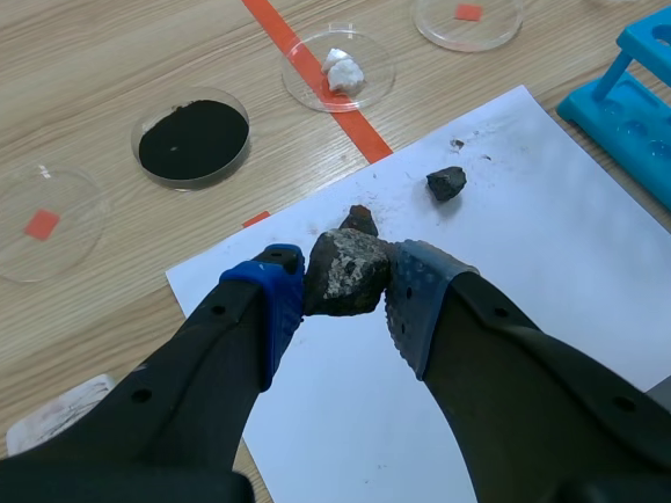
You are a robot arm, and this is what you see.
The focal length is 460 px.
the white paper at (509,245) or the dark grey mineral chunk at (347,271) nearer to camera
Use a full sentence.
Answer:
Checking the white paper at (509,245) against the dark grey mineral chunk at (347,271), the one with less depth is the dark grey mineral chunk.
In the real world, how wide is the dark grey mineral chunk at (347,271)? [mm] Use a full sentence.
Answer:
Measured across, the dark grey mineral chunk at (347,271) comes to 26 millimeters.
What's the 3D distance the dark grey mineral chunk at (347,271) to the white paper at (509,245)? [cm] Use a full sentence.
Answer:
The real-world distance between the dark grey mineral chunk at (347,271) and the white paper at (509,245) is approximately 20 centimeters.
